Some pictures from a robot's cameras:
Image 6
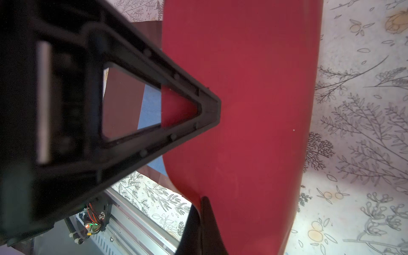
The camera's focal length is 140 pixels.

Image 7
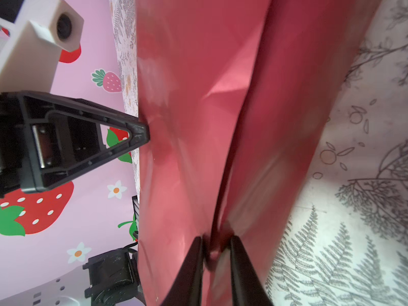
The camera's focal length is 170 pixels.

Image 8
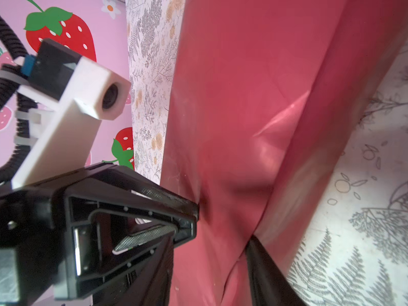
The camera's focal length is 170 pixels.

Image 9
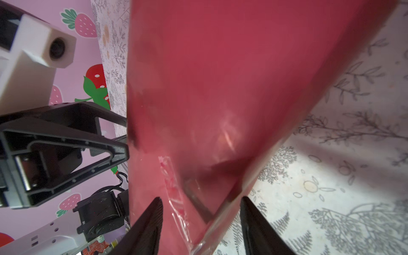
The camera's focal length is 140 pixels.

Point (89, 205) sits 0.337 m from the camera.
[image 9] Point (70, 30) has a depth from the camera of 0.459 m.
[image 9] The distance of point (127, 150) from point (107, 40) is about 0.403 m.
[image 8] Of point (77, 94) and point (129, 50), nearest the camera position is point (77, 94).
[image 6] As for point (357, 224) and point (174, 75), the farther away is point (357, 224).
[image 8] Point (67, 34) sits 0.552 m from the camera.
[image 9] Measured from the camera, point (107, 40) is 0.394 m away.
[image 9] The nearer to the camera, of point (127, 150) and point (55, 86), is point (127, 150).
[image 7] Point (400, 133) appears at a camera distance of 0.074 m.
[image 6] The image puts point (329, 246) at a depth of 0.147 m.
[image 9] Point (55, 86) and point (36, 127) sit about 0.519 m from each other.
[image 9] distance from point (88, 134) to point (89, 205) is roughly 0.321 m
